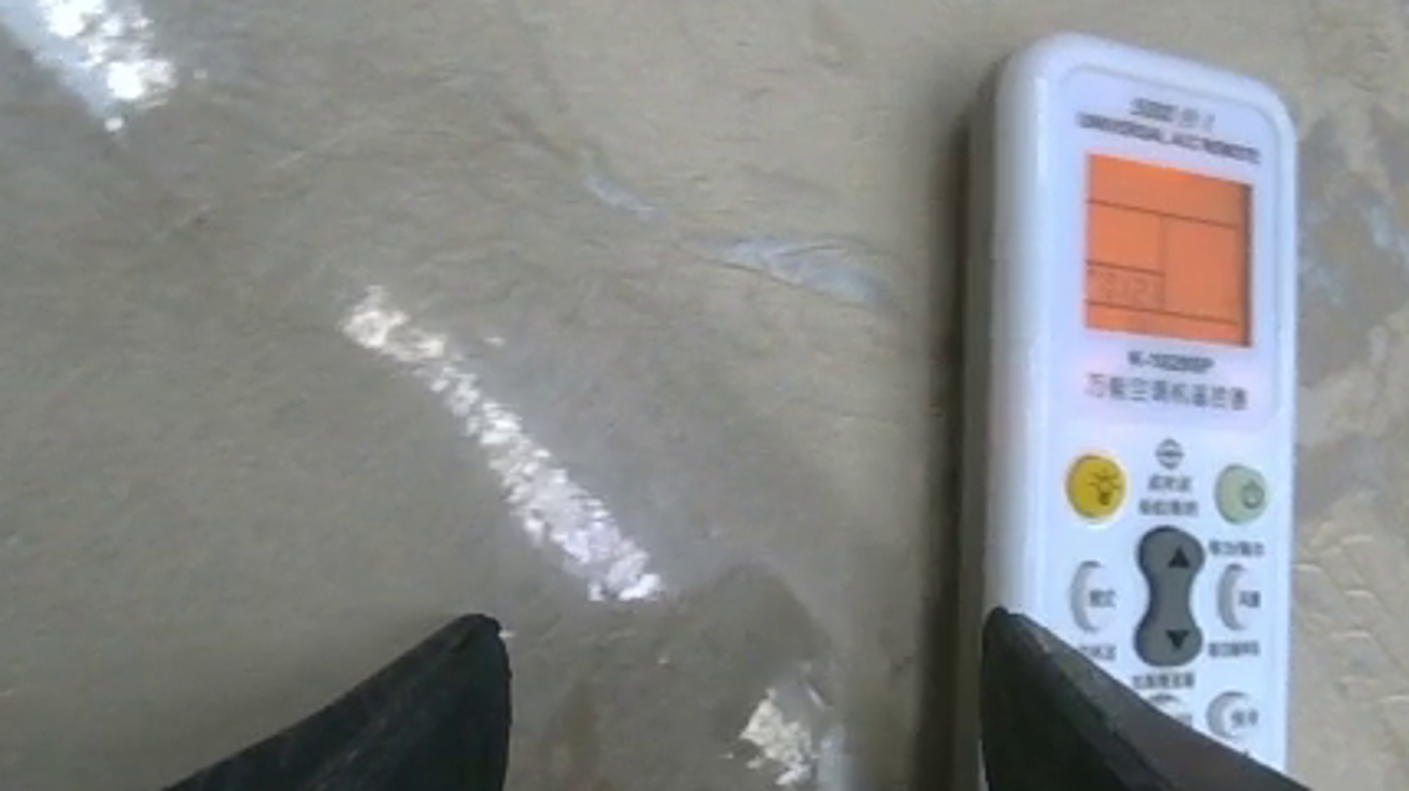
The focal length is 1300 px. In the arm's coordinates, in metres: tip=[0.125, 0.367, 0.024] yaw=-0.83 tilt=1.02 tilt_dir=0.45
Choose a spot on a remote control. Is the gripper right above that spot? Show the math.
Remote control: at (1131, 254)
Where the gripper would land: (683, 640)
Gap right in the image ≈ 0.052 m
Gap up in the image ≈ 0.050 m
Image right, in the arm's axes = (cos(yaw), sin(yaw)) = (cos(-0.83), sin(-0.83)) = (0.675, -0.738)
Image up, in the arm's axes = (-sin(yaw), cos(yaw)) = (0.738, 0.675)
Move = gap right × image right + gap up × image up = 0.052 × (0.675, -0.738) + 0.050 × (0.738, 0.675) = (0.072, -0.005) m
Goal = tip + move = (0.125, 0.367) + (0.072, -0.005) = (0.197, 0.362) m
Length of the move = √(0.072² + (-0.005)²) = 0.072 m
Lined up (within 0.02 m)? 0.072 ≥ 0.02, so no
